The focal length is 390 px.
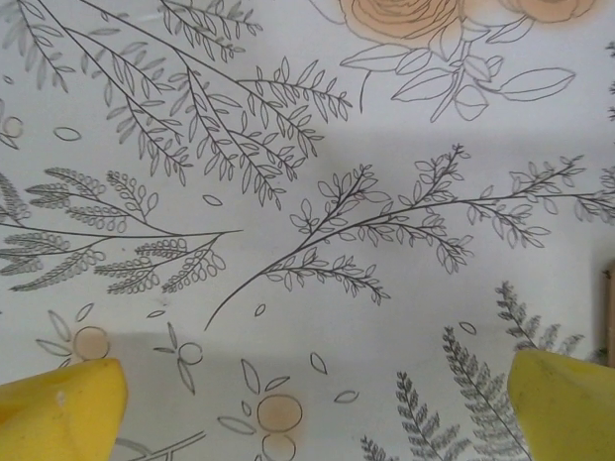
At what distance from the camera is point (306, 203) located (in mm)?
109

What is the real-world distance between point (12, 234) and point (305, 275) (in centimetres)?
8.7

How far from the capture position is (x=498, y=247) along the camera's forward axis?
0.349 feet

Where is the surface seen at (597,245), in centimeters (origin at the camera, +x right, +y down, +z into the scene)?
(8.0, 0.4, 10.5)

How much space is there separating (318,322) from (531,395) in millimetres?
54

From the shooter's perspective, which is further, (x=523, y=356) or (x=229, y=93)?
(x=229, y=93)

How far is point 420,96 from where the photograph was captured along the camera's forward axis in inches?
4.25

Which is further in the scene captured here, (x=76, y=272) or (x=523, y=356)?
(x=76, y=272)

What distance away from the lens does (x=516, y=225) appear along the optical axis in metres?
0.106

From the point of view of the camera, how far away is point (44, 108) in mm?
113

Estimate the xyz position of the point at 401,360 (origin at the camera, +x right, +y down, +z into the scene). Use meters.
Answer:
(0.026, 0.036, 0.107)

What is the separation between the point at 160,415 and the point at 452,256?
9.5 centimetres

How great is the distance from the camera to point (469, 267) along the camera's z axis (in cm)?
10.7

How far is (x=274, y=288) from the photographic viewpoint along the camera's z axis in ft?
0.359

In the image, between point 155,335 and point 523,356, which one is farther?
point 155,335

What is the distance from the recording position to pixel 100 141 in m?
0.112

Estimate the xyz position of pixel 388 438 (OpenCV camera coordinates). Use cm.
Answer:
(2.3, 5.9, 10.7)

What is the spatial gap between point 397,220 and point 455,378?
4.7 cm

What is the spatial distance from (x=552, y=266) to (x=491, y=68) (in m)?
0.057

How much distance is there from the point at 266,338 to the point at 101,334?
0.048 meters

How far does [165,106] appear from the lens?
0.365ft
